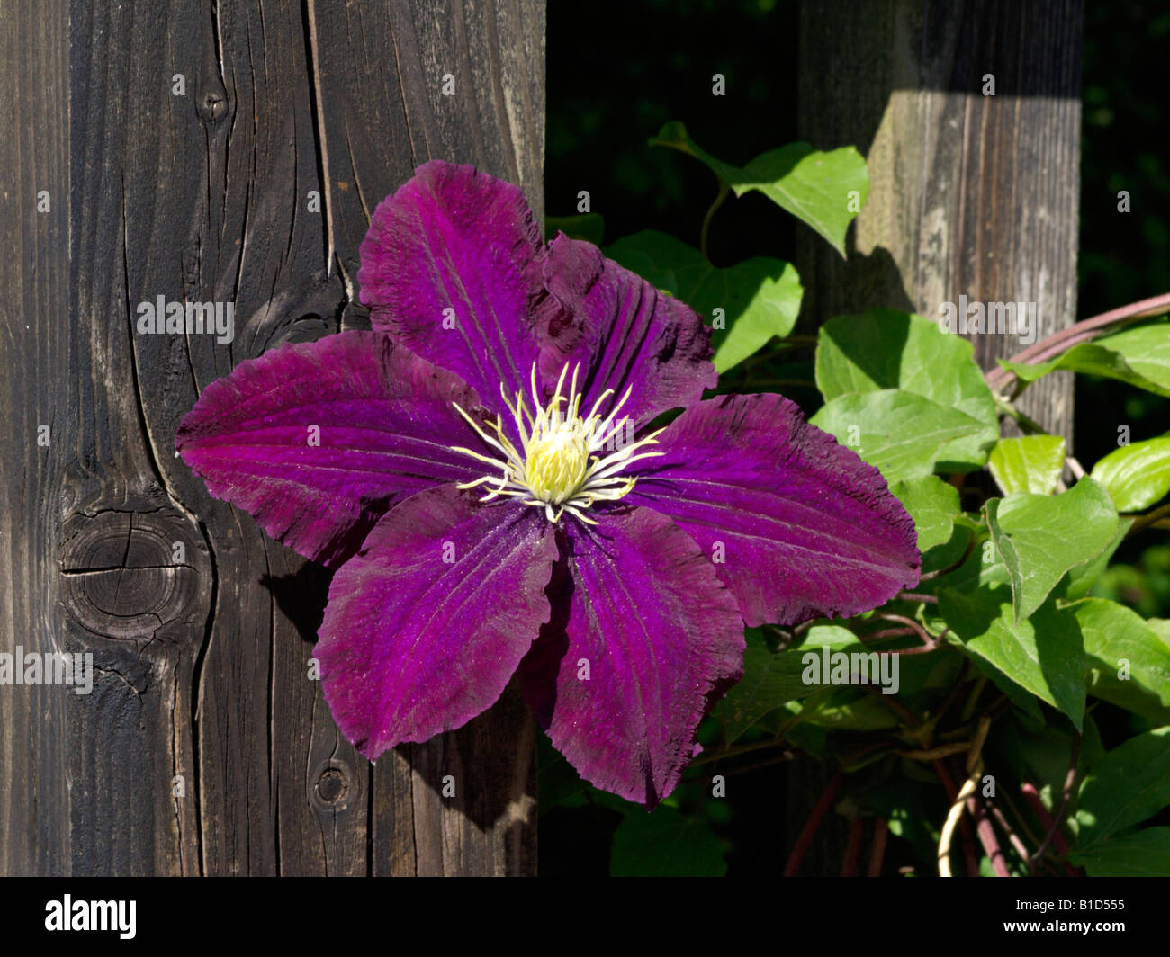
Please give distance of the knot in wood at (136, 574) from the flower center at (560, 451). I need it in m. Number only.

0.08

Does the purple clematis flower sit beyond the 0.1m mark from the camera?

Yep

I need to know if the flower center is closer than 0.43m to the camera.

Yep

How far off is the clematis petal at (328, 436) from whoever took this picture in m? Number only.

0.31

Range to the spot at pixel (382, 448) in m? Number only.

0.31

0.2m: is the knot in wood at (136, 574) farther than that from the camera?

Yep

If I'm looking through this camera, how far away is the spot at pixel (605, 526) in m? Number only.

0.32

Length of the straight line joining the spot at pixel (605, 526) and the clematis petal at (328, 436) in m? Number only.

0.06

